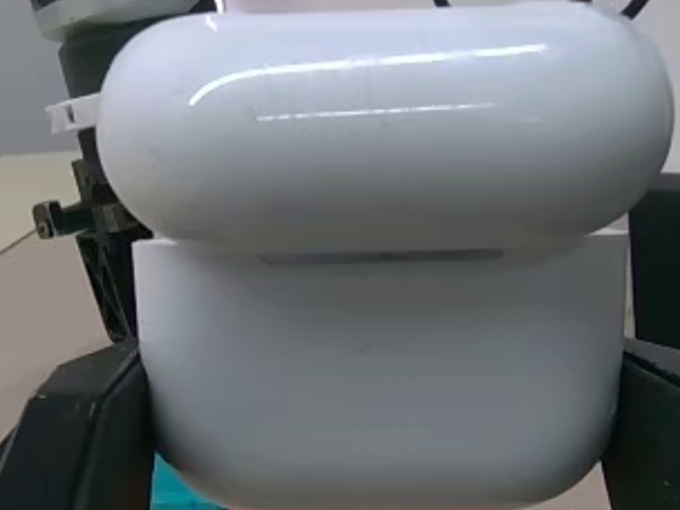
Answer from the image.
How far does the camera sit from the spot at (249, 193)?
2.9 inches
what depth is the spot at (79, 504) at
2.5 inches
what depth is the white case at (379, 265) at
3.3 inches
